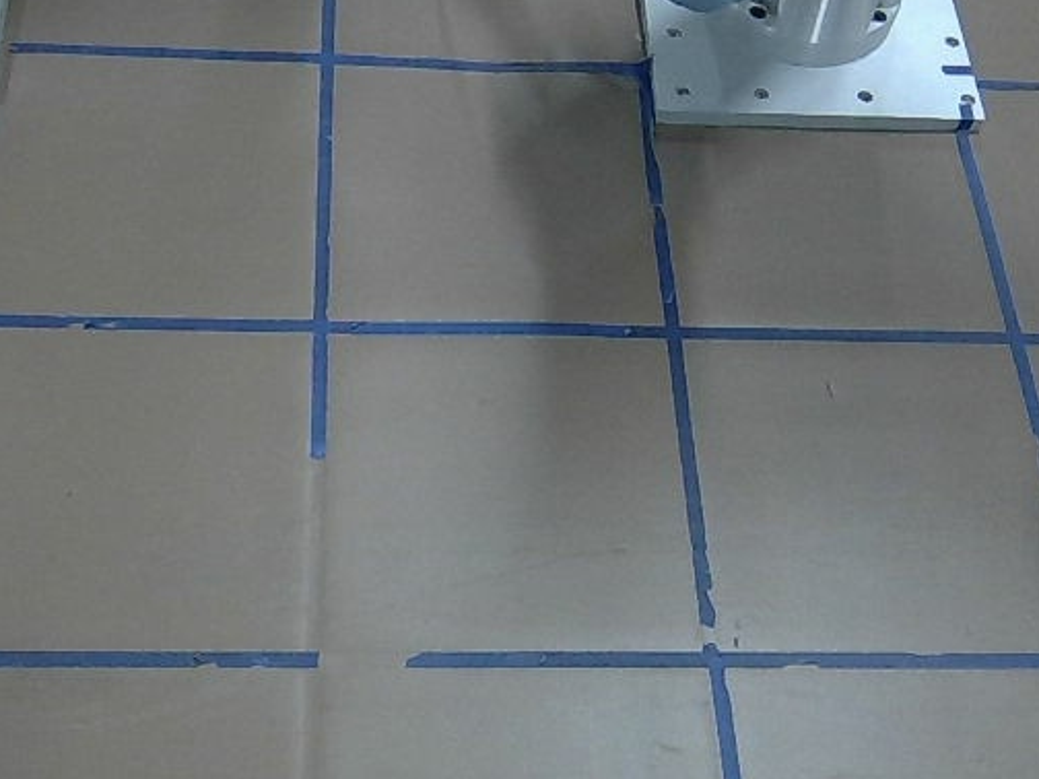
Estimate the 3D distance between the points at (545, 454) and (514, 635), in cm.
13.2
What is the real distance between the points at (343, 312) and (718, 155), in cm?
31.0
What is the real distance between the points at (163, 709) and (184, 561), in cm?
9.4
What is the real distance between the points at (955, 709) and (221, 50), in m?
0.699
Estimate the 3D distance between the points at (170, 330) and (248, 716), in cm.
27.6
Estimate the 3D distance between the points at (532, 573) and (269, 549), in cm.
16.4
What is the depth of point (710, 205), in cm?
103.9
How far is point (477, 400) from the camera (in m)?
0.947
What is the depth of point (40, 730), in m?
0.827
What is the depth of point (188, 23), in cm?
110.0
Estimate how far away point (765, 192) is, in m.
1.044
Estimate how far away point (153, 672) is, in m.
0.841
